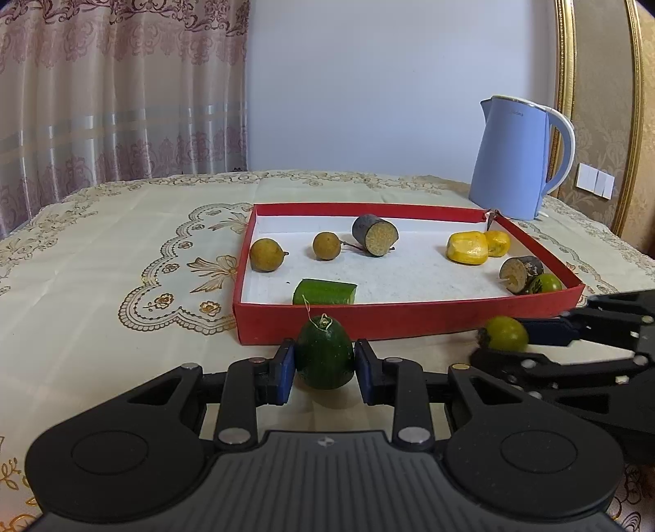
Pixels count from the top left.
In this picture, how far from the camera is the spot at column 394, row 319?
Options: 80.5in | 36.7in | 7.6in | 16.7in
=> 7.6in
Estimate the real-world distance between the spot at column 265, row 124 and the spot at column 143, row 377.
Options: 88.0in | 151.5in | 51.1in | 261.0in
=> 51.1in
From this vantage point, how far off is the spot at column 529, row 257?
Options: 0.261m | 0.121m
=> 0.261m
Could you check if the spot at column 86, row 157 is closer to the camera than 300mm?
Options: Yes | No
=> No
